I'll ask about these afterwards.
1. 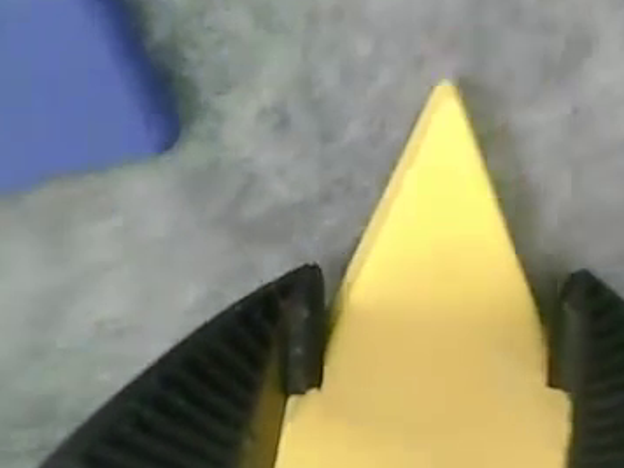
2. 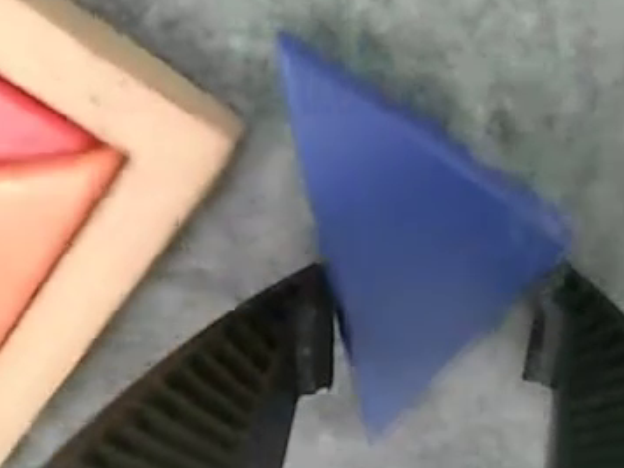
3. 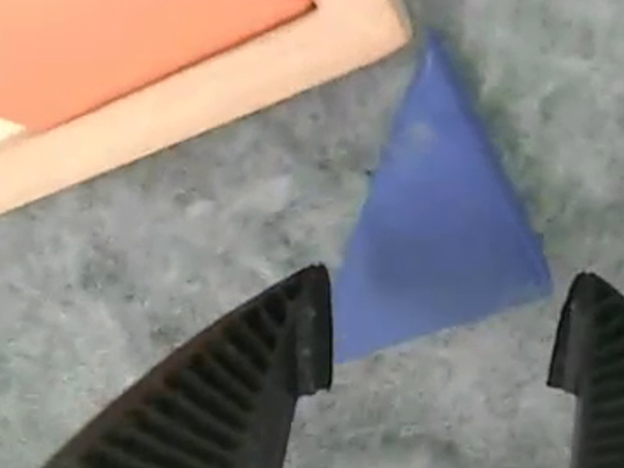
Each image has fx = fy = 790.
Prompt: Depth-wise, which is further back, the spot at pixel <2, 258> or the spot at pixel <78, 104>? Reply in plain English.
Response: Comparing the spot at pixel <2, 258> with the spot at pixel <78, 104>, the object at greater depth is the spot at pixel <2, 258>.

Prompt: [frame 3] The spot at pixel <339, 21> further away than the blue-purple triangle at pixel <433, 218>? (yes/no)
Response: no

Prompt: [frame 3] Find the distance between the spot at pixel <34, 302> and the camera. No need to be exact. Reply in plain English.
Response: From where the picture was taken, the spot at pixel <34, 302> is about 162 millimeters away.

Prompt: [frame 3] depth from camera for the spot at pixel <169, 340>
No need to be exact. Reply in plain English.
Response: The camera sees the spot at pixel <169, 340> at a depth of 164 millimeters.

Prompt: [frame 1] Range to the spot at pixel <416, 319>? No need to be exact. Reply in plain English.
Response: From the lens, the spot at pixel <416, 319> is about 116 millimeters away.

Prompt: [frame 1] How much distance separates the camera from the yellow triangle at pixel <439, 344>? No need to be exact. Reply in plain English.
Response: Relative to the camera, the yellow triangle at pixel <439, 344> sits at a depth of 118 millimeters.

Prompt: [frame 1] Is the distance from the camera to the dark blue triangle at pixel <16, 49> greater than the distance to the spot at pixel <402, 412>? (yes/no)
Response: no

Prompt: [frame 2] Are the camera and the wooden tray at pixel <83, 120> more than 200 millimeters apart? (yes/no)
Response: no

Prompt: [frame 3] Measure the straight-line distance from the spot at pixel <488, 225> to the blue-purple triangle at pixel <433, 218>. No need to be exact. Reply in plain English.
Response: Between the spot at pixel <488, 225> and the blue-purple triangle at pixel <433, 218>, the distance is 9 millimeters.

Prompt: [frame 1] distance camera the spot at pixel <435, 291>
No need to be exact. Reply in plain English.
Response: The range from the camera to the spot at pixel <435, 291> is 113 millimeters.

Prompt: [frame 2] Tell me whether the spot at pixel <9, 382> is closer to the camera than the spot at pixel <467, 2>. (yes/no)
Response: no

